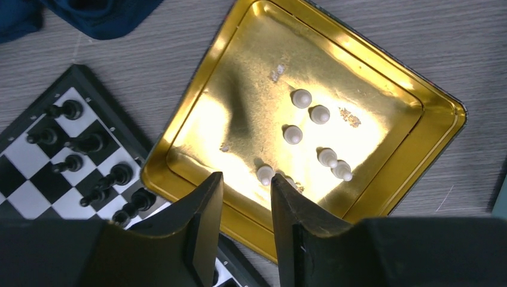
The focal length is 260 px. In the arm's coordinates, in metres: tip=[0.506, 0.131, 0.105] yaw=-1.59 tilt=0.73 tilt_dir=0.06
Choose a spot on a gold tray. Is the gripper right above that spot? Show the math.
Gold tray: at (286, 49)
Spot straight below the gripper: (253, 153)
Offset right in the image ≈ 0.027 m
Offset up in the image ≈ 0.089 m
Image right, in the arm's axes = (cos(yaw), sin(yaw)) = (cos(-1.59), sin(-1.59)) = (-0.019, -1.000)
Image up, in the arm's axes = (-sin(yaw), cos(yaw)) = (1.000, -0.019)
Move = offset right · image right + offset up · image up = 0.027 · (-0.019, -1.000) + 0.089 · (1.000, -0.019) = (0.088, -0.029) m
Goal = tip + move = (0.506, 0.131) + (0.088, -0.029) = (0.594, 0.102) m
Distance to move = √(0.088² + (-0.029)²) = 0.093 m
Lined up (within 0.02 m)? 0.093 ≥ 0.02, so no
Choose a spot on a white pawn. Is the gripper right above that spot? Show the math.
White pawn: at (342, 171)
Spot straight below the gripper: (253, 153)
Offset right in the image ≈ 0.075 m
Offset up in the image ≈ -0.012 m
Image right, in the arm's axes = (cos(yaw), sin(yaw)) = (cos(-1.59), sin(-1.59)) = (-0.019, -1.000)
Image up, in the arm's axes = (-sin(yaw), cos(yaw)) = (1.000, -0.019)
Move = offset right · image right + offset up · image up = 0.075 · (-0.019, -1.000) + (-0.012) · (1.000, -0.019) = (-0.013, -0.075) m
Goal = tip + move = (0.506, 0.131) + (-0.013, -0.075) = (0.493, 0.056) m
Distance to move = √((-0.013)² + (-0.075)²) = 0.076 m
Lined up (within 0.02 m)? 0.076 ≥ 0.02, so no
